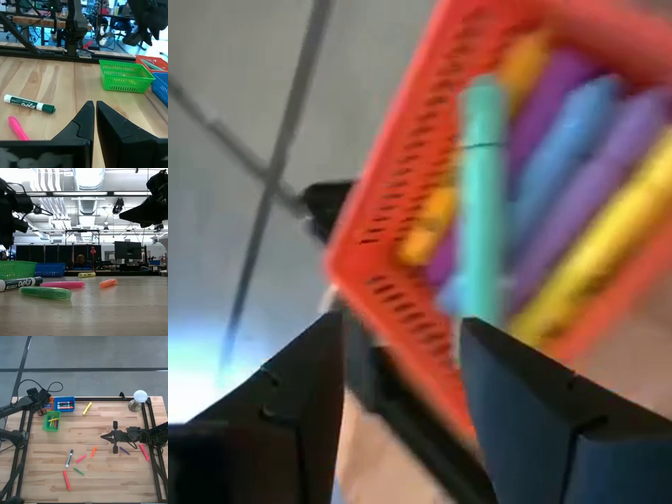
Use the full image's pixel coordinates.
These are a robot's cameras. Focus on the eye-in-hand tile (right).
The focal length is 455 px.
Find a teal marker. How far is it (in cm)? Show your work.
Location: (480, 196)
Endpoints: (456, 199), (508, 201)
Apparent size = sqrt((508 - 456)^2 + (201 - 199)^2) = 52 px
Physical size: about 2.1 cm
Distance = focal length * physical size / apparent size = 455 * 2.1 / 52 = 18.4 cm
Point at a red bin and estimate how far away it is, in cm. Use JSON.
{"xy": [585, 182], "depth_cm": 17.8}
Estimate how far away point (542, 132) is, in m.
0.187
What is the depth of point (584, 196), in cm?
18.0
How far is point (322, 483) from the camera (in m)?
0.081
